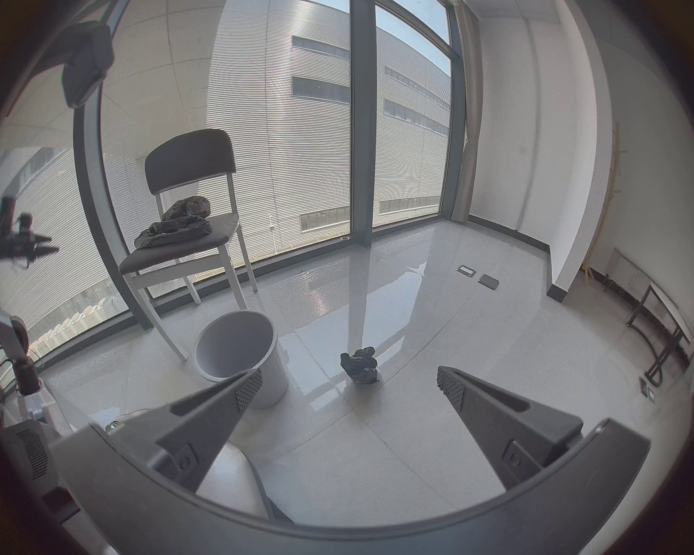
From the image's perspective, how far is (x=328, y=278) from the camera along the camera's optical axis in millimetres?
1083

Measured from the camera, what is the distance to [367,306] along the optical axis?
878 mm

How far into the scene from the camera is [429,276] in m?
1.084

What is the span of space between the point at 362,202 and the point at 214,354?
121.7 centimetres

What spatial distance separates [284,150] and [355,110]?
1.804ft

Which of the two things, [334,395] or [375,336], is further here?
[375,336]

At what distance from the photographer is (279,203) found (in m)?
1.053

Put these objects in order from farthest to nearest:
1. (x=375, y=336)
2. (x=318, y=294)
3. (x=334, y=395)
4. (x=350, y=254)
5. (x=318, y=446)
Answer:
(x=350, y=254) → (x=318, y=294) → (x=375, y=336) → (x=334, y=395) → (x=318, y=446)

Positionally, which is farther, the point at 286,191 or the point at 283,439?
the point at 286,191

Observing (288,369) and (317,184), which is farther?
(317,184)

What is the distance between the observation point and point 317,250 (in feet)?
4.244

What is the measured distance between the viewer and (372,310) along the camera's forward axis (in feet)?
2.820

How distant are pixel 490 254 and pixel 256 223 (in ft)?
5.950

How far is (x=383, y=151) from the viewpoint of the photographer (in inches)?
51.32

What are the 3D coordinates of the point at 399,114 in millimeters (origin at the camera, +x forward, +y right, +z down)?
(1211, 441, -1375)

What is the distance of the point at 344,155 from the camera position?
3.726 ft

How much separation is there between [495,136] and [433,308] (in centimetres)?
230.5

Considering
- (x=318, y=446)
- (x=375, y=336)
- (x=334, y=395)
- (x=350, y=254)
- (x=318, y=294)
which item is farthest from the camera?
(x=350, y=254)

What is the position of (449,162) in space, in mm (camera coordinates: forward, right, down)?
(1843, 1245, -1403)

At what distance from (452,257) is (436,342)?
0.856 meters

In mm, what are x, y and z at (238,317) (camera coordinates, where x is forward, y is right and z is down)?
(499, -320, 114)

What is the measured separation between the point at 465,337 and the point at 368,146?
3.917 ft

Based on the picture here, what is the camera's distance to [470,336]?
0.700 m
